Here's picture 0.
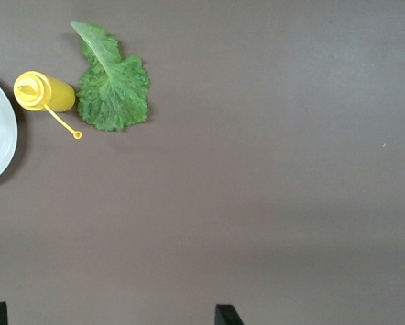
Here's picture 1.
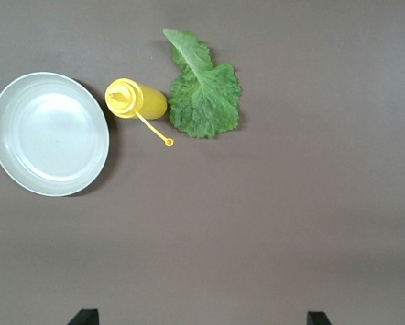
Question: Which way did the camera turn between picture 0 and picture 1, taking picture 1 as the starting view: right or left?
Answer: Right.

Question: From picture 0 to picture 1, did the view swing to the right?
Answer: No.

